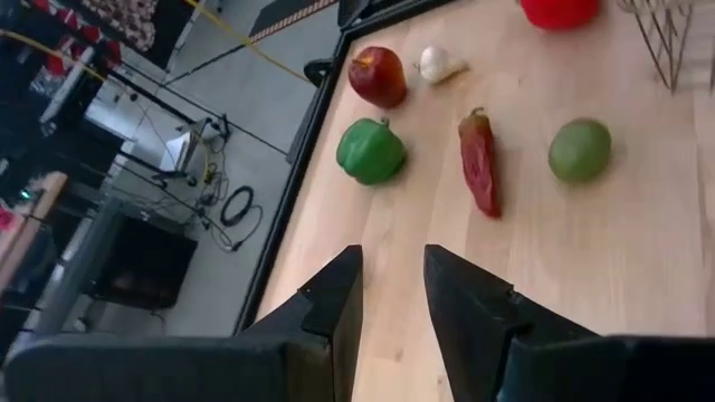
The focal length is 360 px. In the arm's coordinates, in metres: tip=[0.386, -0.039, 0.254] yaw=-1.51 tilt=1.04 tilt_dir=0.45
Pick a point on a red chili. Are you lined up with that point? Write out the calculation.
Red chili: at (475, 127)
Where the gripper would land, going straight down: (551, 375)
Offset right in the picture ~ -0.005 m
Offset up in the picture ~ 0.249 m
Picture right, in the arm's axes = (cos(yaw), sin(yaw)) = (cos(-1.51), sin(-1.51)) = (0.061, -0.998)
Picture up, in the arm's axes = (-sin(yaw), cos(yaw)) = (0.998, 0.061)
Move = offset right * picture right + offset up * picture up = -0.005 * (0.061, -0.998) + 0.249 * (0.998, 0.061) = (0.248, 0.020) m
Target = tip + move = (0.386, -0.039) + (0.248, 0.020) = (0.634, -0.019) m
Length of the move = sqrt(0.248**2 + 0.020**2) = 0.249 m
Lined up (within 0.02 m)? 0.249 >= 0.02, so no
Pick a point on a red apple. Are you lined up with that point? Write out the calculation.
Red apple: at (375, 73)
Where the gripper would land, going straight down: (551, 375)
Offset right in the picture ~ -0.108 m
Offset up in the picture ~ 0.379 m
Picture right, in the arm's axes = (cos(yaw), sin(yaw)) = (cos(-1.51), sin(-1.51)) = (0.061, -0.998)
Picture up, in the arm's axes = (-sin(yaw), cos(yaw)) = (0.998, 0.061)
Move = offset right * picture right + offset up * picture up = -0.108 * (0.061, -0.998) + 0.379 * (0.998, 0.061) = (0.372, 0.131) m
Target = tip + move = (0.386, -0.039) + (0.372, 0.131) = (0.758, 0.092) m
Length of the move = sqrt(0.372**2 + 0.131**2) = 0.394 m
Lined up (within 0.02 m)? 0.394 >= 0.02, so no
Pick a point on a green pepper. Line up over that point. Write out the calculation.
Green pepper: at (371, 149)
Where the gripper would land, going straight down: (551, 375)
Offset right in the picture ~ -0.127 m
Offset up in the picture ~ 0.261 m
Picture right, in the arm's axes = (cos(yaw), sin(yaw)) = (cos(-1.51), sin(-1.51)) = (0.061, -0.998)
Picture up, in the arm's axes = (-sin(yaw), cos(yaw)) = (0.998, 0.061)
Move = offset right * picture right + offset up * picture up = -0.127 * (0.061, -0.998) + 0.261 * (0.998, 0.061) = (0.253, 0.143) m
Target = tip + move = (0.386, -0.039) + (0.253, 0.143) = (0.639, 0.104) m
Length of the move = sqrt(0.253**2 + 0.143**2) = 0.291 m
Lined up before moving (within 0.02 m)? 0.291 >= 0.02, so no
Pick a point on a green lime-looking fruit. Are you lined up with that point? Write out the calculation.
Green lime-looking fruit: at (579, 151)
Where the gripper would land, going straight down: (551, 375)
Offset right in the picture ~ 0.078 m
Offset up in the picture ~ 0.171 m
Picture right, in the arm's axes = (cos(yaw), sin(yaw)) = (cos(-1.51), sin(-1.51)) = (0.061, -0.998)
Picture up, in the arm's axes = (-sin(yaw), cos(yaw)) = (0.998, 0.061)
Move = offset right * picture right + offset up * picture up = 0.078 * (0.061, -0.998) + 0.171 * (0.998, 0.061) = (0.175, -0.067) m
Target = tip + move = (0.386, -0.039) + (0.175, -0.067) = (0.561, -0.106) m
Length of the move = sqrt(0.175**2 + (-0.067)**2) = 0.187 m
Lined up (within 0.02 m)? 0.187 >= 0.02, so no
